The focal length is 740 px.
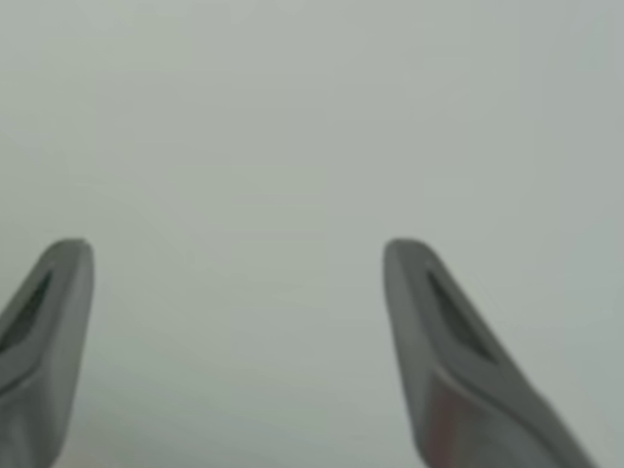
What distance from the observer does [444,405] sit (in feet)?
0.275

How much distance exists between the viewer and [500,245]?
0.468m

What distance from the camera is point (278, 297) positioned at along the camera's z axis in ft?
1.670

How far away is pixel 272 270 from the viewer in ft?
1.652

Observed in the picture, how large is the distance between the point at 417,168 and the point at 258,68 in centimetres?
11.8

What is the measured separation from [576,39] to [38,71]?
0.343m

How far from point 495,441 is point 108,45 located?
0.449 metres

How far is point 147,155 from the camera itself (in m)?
0.492

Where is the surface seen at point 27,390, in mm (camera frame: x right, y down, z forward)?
(-33, 18, 81)

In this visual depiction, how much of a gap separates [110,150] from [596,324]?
336 mm

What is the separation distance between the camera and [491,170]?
0.454 m

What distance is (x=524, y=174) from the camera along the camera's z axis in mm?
451

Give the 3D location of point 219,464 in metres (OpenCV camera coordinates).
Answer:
(-0.072, 0.179, 0.566)

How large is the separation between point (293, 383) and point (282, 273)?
8.5cm

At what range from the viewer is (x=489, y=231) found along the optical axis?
466 mm

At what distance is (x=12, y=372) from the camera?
8.2 centimetres

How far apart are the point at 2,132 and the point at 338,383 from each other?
0.303m

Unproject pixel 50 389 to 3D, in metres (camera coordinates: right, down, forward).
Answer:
(-0.031, 0.019, 0.085)
